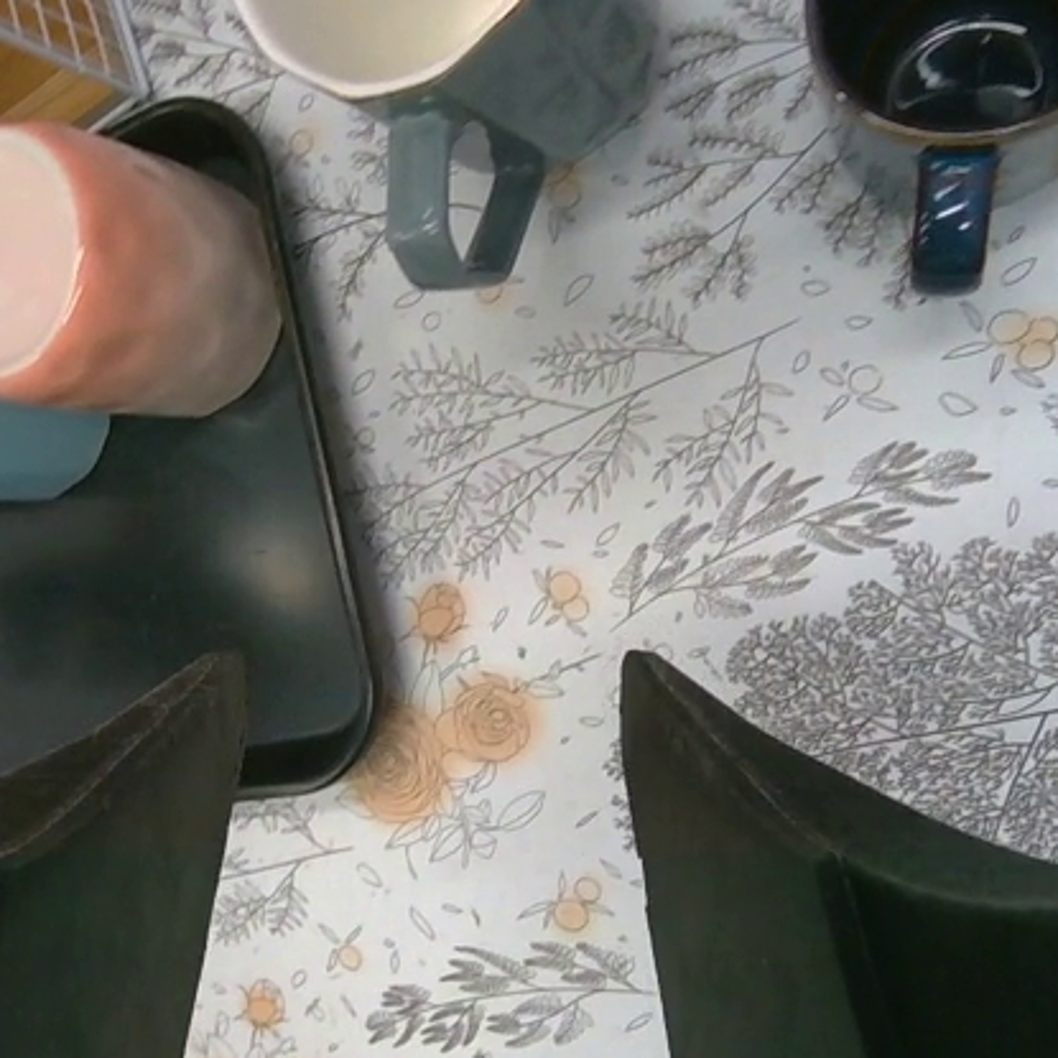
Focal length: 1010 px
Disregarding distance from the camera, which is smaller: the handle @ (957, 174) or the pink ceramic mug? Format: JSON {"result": "handle"}
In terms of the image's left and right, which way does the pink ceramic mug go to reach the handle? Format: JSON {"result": "right"}
